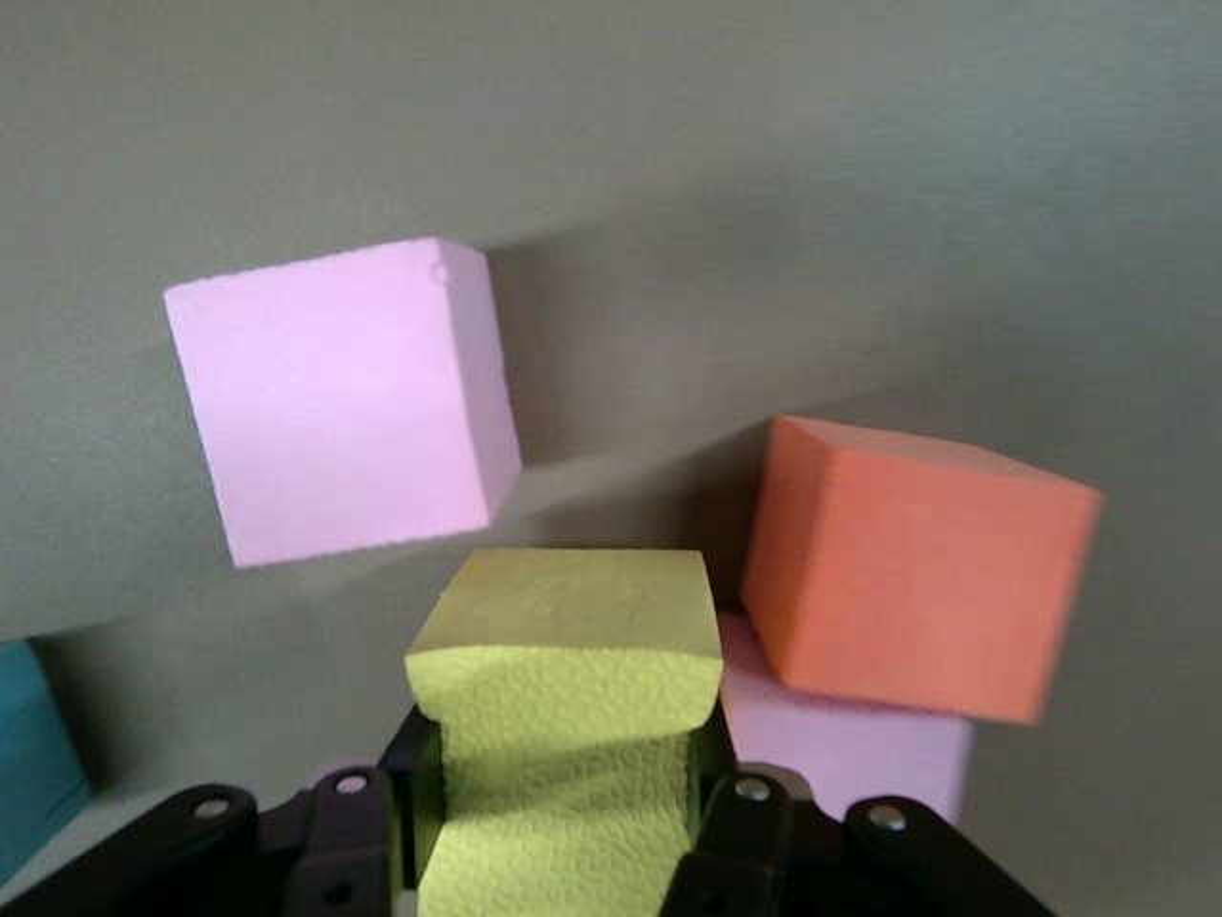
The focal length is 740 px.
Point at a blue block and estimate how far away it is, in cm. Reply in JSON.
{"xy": [44, 788], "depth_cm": 22.7}
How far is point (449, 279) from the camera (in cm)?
16.0
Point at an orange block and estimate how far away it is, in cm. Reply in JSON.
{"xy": [913, 564], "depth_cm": 17.2}
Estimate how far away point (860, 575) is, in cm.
17.2
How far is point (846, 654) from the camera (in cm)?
17.6
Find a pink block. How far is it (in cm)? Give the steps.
Location: (346, 373)
Endpoints: (322, 259), (372, 545)
Apparent span = √((372 - 322)² + (545 - 259)²) = 290 px
True span ≈ 6.2 cm
Distance = focal length × true span / apparent span = 740 × 6.2 / 290 = 15.8 cm
